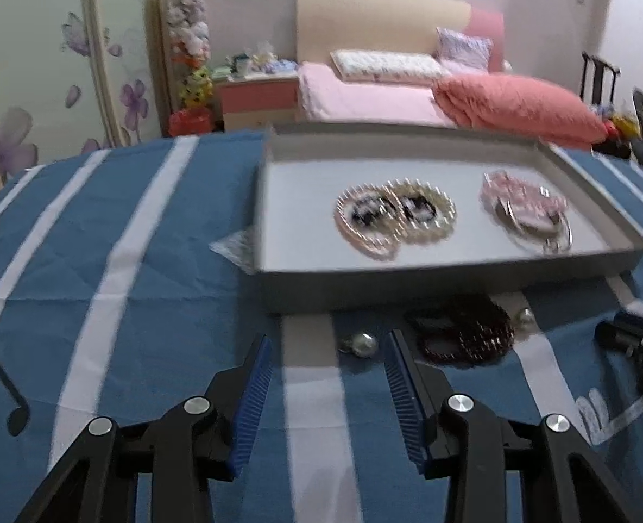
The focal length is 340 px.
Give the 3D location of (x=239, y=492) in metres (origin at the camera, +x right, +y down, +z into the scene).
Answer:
(-0.035, 0.097, 0.114)

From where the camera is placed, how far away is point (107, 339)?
0.164 m

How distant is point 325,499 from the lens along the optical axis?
114 millimetres

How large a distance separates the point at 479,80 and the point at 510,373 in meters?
1.334

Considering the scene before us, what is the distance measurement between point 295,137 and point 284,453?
27.4 cm

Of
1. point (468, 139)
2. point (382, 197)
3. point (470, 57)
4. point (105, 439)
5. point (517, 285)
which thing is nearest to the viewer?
point (105, 439)

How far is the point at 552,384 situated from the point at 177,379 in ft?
0.665

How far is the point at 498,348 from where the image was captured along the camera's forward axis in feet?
0.533

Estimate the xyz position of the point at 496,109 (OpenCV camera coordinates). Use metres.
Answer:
(0.622, -0.544, 0.993)

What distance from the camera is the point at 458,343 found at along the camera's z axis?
6.58 inches

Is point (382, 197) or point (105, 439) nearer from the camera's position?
point (105, 439)

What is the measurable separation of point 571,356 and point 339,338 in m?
0.146

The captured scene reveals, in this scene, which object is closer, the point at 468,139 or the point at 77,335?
the point at 77,335

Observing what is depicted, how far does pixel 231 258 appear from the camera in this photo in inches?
8.51

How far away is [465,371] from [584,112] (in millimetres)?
1482

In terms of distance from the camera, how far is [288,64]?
1.742m

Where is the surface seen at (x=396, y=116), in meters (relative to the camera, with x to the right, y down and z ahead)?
(0.300, -0.587, 1.245)

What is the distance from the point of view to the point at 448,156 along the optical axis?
12.83 inches

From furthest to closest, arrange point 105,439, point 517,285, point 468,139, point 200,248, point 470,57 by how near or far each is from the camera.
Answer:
1. point 470,57
2. point 468,139
3. point 200,248
4. point 517,285
5. point 105,439

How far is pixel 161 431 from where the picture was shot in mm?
65

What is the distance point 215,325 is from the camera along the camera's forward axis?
0.583 feet

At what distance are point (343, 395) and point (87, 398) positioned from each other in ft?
0.447

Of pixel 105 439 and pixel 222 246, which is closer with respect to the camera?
pixel 105 439
